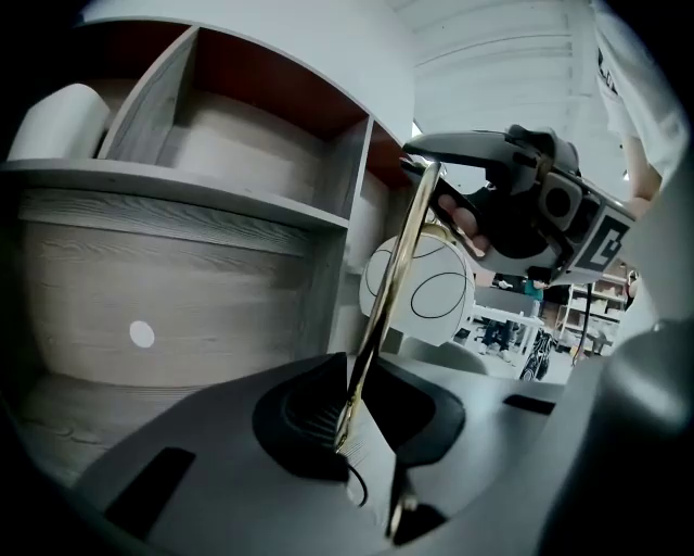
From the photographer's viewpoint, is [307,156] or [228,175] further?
[307,156]

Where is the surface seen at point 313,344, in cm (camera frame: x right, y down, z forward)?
(-6.8, 13.6, 29.9)

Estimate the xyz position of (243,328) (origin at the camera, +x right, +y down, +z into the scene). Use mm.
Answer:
(-209, 107, 283)

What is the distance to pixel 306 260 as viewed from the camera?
348mm

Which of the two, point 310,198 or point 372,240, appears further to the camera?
point 372,240

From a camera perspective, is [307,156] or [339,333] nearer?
[307,156]

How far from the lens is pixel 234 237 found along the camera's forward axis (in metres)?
0.243

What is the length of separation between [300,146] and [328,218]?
0.227 meters

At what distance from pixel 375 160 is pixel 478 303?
214.6 cm

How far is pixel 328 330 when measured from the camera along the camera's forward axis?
0.264 m

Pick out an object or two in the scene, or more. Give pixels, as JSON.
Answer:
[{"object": "table lamp", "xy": [396, 272]}]

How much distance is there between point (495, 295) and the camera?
1559 millimetres

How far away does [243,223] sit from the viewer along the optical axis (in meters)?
0.246

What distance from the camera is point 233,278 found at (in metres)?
0.260

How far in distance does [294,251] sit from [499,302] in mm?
2254

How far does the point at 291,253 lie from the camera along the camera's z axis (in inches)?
12.72

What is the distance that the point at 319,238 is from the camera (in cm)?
30.7

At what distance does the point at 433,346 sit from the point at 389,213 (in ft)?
1.411
